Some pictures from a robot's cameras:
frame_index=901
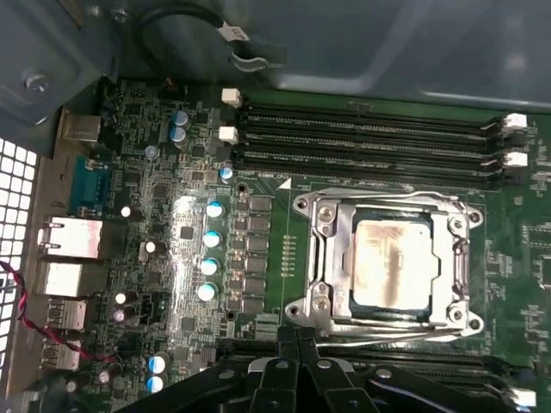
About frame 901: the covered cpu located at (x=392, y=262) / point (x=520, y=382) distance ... 0.08 meters
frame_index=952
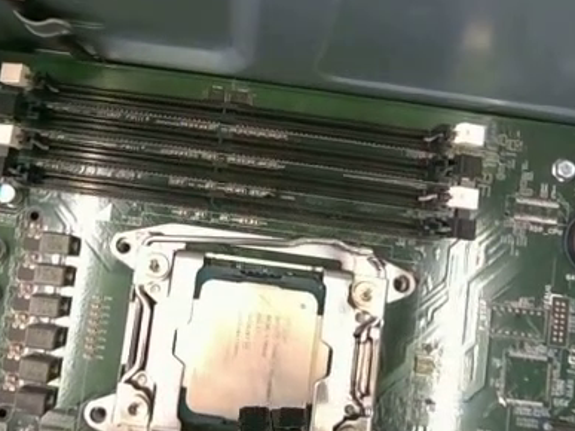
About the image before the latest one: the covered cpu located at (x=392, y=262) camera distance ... 0.17 meters
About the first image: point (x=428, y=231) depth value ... 0.17 meters
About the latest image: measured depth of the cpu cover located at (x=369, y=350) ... 0.19 meters
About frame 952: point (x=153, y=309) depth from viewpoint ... 0.19 meters
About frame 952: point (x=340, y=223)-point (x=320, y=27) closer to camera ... point (x=320, y=27)
